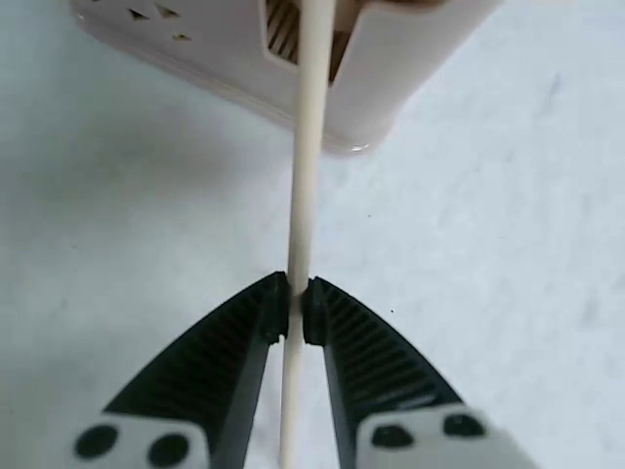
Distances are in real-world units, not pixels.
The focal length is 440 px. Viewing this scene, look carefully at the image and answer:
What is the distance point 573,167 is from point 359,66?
0.481ft

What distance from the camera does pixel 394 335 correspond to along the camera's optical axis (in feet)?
0.35

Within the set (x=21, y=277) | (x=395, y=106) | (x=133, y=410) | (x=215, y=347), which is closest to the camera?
(x=133, y=410)

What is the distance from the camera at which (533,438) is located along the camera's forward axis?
20.1 cm

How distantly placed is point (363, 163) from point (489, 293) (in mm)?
83

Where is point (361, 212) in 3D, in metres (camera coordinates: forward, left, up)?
(0.199, -0.018, 0.010)

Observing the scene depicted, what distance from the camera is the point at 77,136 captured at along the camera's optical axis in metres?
0.19

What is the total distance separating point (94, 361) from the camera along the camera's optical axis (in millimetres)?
182

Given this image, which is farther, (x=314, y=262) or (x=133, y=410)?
(x=314, y=262)

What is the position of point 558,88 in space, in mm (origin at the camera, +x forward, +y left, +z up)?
(214, -114, 71)

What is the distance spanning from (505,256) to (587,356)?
61mm

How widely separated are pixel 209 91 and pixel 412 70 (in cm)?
11.0

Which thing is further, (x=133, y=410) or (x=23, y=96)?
(x=23, y=96)

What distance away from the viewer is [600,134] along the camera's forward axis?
21.5 centimetres

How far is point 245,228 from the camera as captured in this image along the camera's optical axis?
192mm

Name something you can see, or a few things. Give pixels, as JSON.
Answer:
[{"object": "chopstick", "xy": [311, 147]}]

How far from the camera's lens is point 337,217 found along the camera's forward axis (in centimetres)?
19.7

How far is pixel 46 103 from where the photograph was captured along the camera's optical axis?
0.19m
